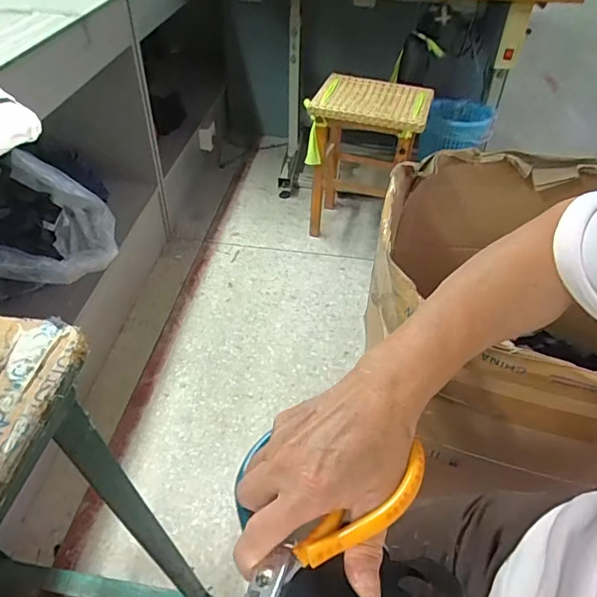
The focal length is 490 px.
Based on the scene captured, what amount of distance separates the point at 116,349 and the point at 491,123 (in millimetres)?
1473

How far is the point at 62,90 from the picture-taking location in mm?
1046

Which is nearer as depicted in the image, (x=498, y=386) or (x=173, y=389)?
(x=498, y=386)

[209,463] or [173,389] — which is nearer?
[209,463]

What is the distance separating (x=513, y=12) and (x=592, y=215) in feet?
4.664

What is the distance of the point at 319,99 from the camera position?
4.711 ft

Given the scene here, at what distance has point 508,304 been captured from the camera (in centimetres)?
33.3

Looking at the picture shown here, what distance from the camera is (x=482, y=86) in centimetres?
209.4

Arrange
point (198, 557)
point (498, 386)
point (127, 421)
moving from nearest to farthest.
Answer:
point (498, 386), point (198, 557), point (127, 421)

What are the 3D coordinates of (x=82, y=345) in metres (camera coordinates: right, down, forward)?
(-0.166, 0.036, 0.376)

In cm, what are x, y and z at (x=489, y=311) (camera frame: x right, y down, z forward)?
(12.9, 0.9, 33.0)

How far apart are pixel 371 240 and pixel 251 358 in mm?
662

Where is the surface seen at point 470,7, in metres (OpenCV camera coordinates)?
(0.505, -0.851, 1.440)

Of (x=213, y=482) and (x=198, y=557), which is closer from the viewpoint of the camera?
(x=198, y=557)

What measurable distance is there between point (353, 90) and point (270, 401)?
0.936 meters

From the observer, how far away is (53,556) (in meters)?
1.002

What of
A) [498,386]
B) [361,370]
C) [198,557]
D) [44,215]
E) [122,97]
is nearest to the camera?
[361,370]

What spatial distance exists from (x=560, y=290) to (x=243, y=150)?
1990 mm

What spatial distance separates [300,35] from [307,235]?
0.694m

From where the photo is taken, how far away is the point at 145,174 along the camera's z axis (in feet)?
5.242

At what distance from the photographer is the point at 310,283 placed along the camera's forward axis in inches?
63.42

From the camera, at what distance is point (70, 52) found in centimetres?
104.5

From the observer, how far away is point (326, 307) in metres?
1.540
